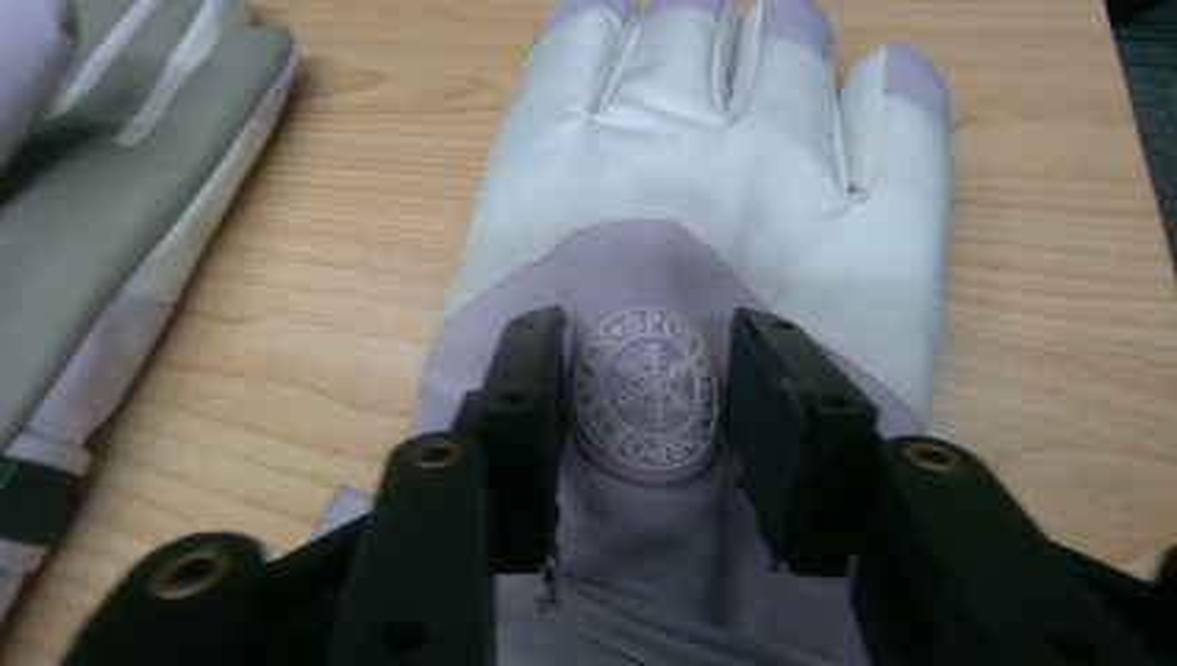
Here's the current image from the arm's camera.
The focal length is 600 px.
Prompt: Pushing the round snowflake badge in a straight line until it touches the glove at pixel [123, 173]: which way does the round snowflake badge travel in the camera's view, left or right?
Response: left

Prompt: Numbering the items starting from the image's right edge, which gets number 1, the round snowflake badge or the glove?
Response: the round snowflake badge

Prompt: With pixel rows counted downward from the top edge, which has the larger row number, the glove or the round snowflake badge?
Response: the round snowflake badge

Prompt: If you ran a tape measure from the lens to each object, which of the glove or the round snowflake badge would give the larger reading?
Response: the glove

